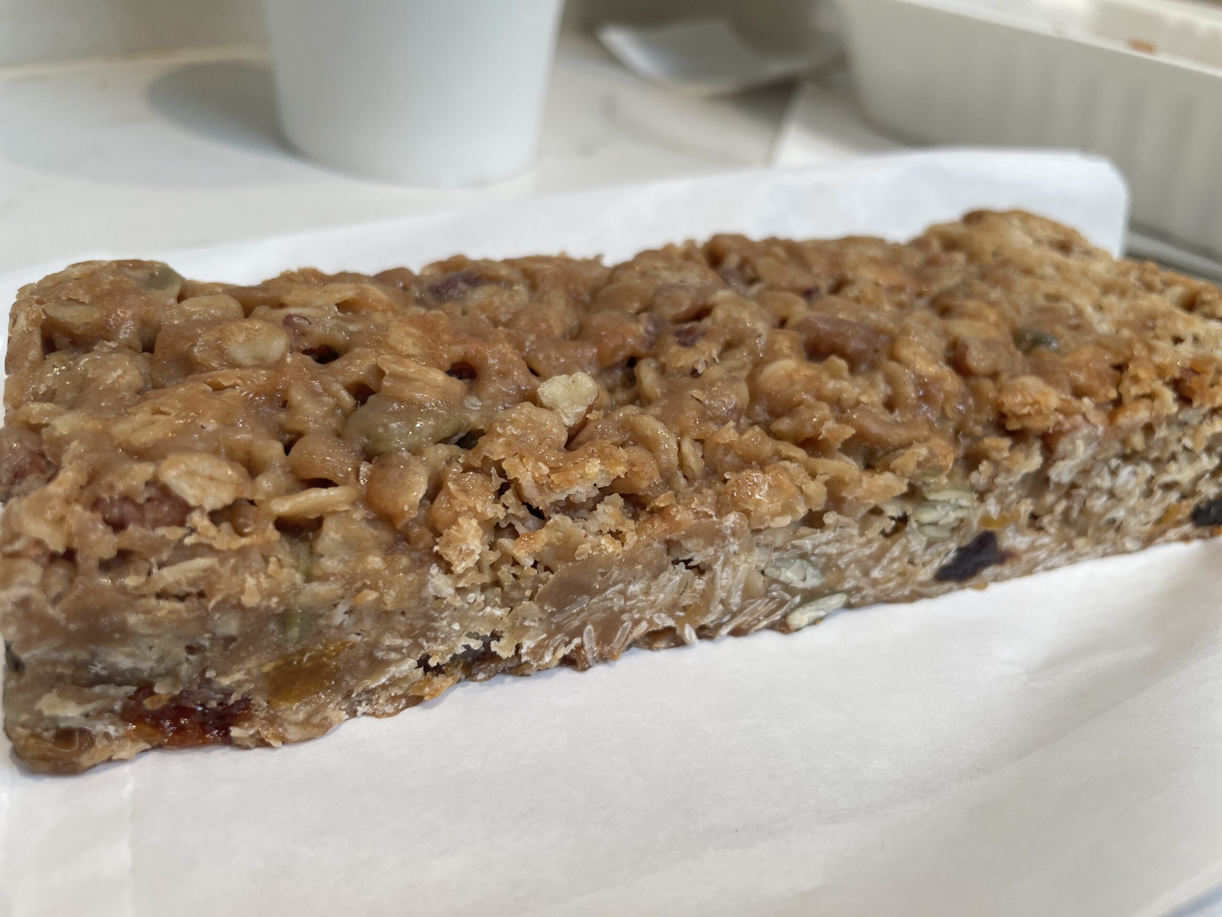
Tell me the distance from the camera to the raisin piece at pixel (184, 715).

The distance from the camera to the raisin piece at pixel (184, 715) comes out to 15.5 cm.

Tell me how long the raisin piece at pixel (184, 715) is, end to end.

The physical length of the raisin piece at pixel (184, 715) comes to roughly 1.2 cm.

